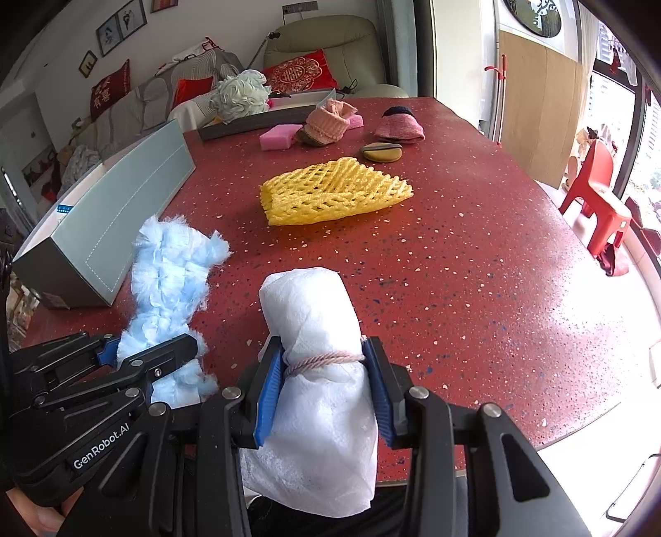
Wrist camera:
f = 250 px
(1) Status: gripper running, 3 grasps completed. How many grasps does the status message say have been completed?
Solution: The status message says 3 grasps have been completed.
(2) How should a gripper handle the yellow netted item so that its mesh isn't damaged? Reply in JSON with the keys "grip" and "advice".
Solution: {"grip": "gentle", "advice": "Close softly around the middle and lift slowly, without snagging or stretching the mesh."}
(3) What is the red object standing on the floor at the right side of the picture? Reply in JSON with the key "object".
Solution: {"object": "chair"}
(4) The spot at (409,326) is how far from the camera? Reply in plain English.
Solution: The spot at (409,326) sits 141 millimeters from the camera.
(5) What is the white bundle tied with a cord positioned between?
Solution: The white bundle is between the two jaws of the gripper in the foreground.
